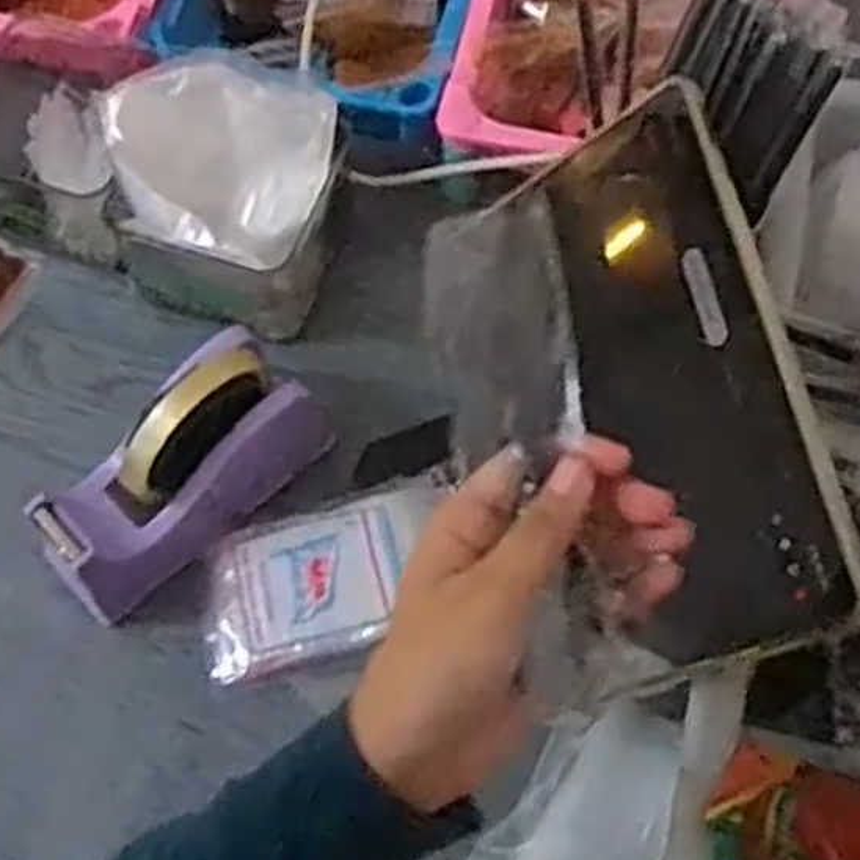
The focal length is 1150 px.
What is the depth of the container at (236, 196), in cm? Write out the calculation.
Edge pixels: (225, 50), (225, 322)
Actual size ≈ 15.6 cm
Apparent size = 322 - 50 = 272 px
Distance from the camera = focal length · actual size / apparent size = 1150 · 15.6 / 272 = 66.0 cm
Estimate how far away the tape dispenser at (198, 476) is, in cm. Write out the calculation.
Edge pixels: (64, 583), (294, 379)
Actual size ≈ 16.0 cm
Apparent size = √((294 - 64)² + (583 - 379)²) = 307 px
Distance from the camera = focal length · actual size / apparent size = 1150 · 16.0 / 307 = 59.9 cm
